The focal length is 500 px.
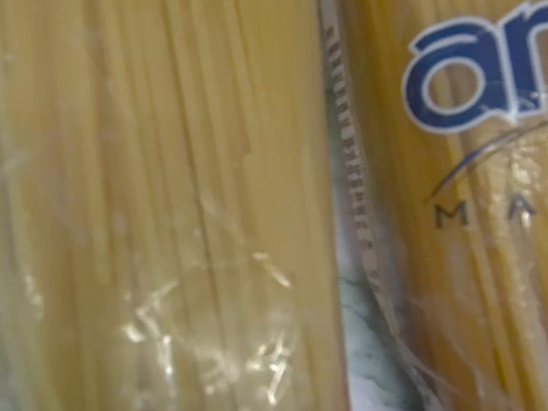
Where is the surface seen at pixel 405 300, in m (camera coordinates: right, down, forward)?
(0.024, 0.017, 0.102)

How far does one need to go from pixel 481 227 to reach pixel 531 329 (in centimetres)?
1.7

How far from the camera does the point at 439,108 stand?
92 millimetres

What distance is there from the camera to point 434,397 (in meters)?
0.101

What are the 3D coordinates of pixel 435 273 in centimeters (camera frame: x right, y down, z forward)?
(2.7, 1.1, 9.5)

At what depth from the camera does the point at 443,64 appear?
0.092 meters

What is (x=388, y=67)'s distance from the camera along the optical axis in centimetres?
9.7

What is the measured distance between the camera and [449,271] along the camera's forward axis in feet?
0.307

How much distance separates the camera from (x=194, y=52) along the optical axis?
6.3 cm

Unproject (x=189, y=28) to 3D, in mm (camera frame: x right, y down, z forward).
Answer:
(-11, -21, 63)

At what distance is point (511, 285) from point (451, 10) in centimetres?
4.4

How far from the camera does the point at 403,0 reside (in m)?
0.095

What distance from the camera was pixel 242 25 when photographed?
6.6 centimetres

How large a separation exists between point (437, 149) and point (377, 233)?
0.020 metres

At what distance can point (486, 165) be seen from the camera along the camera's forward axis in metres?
0.090
